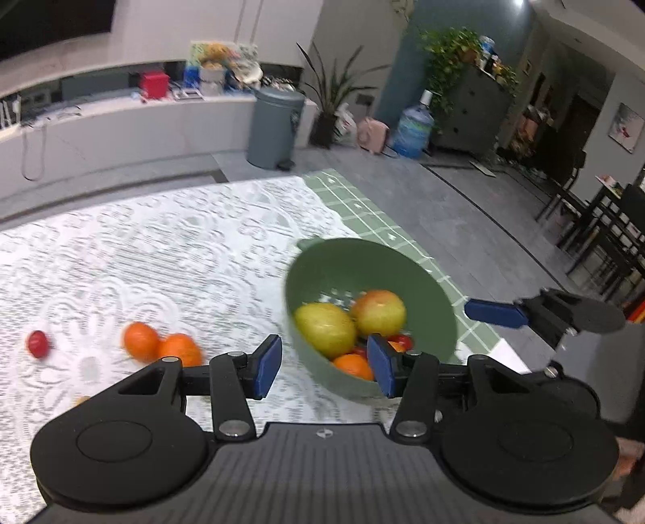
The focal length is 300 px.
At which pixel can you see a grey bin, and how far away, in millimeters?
(274, 125), 1338 millimeters

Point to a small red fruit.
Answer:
(37, 344)

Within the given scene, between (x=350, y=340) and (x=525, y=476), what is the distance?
0.266m

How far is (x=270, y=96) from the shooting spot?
4.062 feet

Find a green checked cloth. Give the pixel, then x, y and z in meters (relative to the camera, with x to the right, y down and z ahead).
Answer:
[379, 225], at (0.106, -0.084, 0.570)

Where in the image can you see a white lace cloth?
(141, 250)

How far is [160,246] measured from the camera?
1.268 feet

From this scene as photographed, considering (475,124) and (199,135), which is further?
(475,124)

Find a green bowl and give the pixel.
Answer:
(423, 282)

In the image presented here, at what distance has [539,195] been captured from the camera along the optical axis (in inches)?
122.04

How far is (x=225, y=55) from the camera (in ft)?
4.136

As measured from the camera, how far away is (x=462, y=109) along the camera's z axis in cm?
224.9

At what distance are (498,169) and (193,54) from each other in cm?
352.6

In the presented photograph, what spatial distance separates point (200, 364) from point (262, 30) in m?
1.823

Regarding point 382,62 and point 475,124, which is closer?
point 382,62

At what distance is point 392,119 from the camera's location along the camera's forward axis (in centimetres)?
234.0

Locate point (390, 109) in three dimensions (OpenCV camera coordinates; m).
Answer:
(0.557, -1.348, 2.244)

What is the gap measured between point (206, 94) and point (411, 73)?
5.536ft

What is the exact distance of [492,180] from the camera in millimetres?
2670

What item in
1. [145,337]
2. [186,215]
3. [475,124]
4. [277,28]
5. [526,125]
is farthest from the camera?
[526,125]

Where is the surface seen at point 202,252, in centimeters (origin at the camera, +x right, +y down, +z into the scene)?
(-17.2, -2.5, 40.1)

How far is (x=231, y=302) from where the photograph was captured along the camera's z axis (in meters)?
0.355
